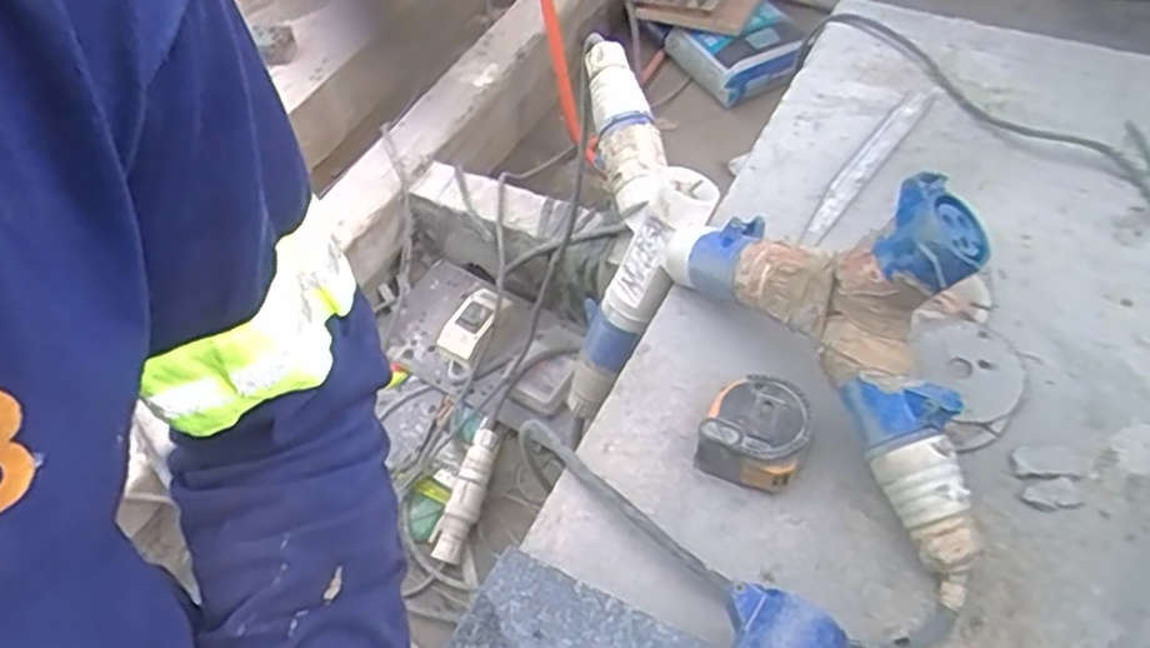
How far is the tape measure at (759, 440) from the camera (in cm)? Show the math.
Edge pixels: (777, 377), (737, 485)
Physical size ≈ 7.6 cm
Apparent size = √((777 − 737)² + (485 − 377)²) = 115 px
Focal length ≈ 830 px
Depth = focal length × physical size ÷ apparent size = 830 × 7.6 ÷ 115 = 54.9 cm
